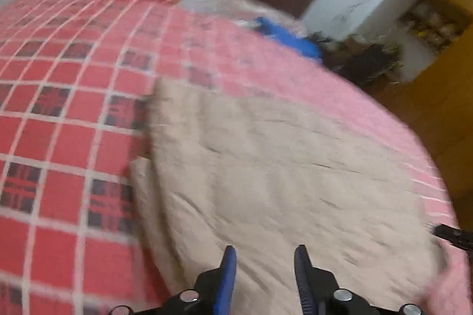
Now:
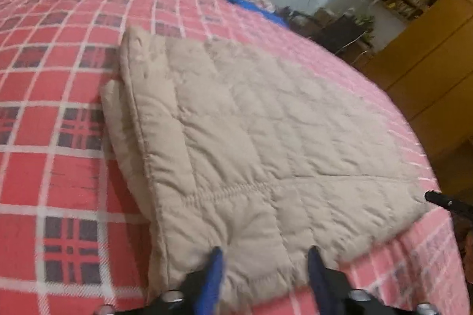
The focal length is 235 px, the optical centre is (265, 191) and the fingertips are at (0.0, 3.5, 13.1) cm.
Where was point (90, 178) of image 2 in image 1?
[125, 268]
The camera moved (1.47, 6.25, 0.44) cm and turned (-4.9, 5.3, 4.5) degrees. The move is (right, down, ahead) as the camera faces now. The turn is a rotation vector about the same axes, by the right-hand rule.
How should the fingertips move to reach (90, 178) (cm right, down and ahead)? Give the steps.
In image 1: (125, 268)
Lens distortion: too large to triangulate
Estimated depth: about 13.6 cm
Right of the camera: about -12.7 cm
Down from the camera: about -0.9 cm
Offset = (right, down, depth) - fingertips = (-12.7, -0.9, 13.6) - (0.0, 3.5, 13.1) = (-12.7, -4.4, 0.5) cm
Would the fingertips close on that exact spot? no
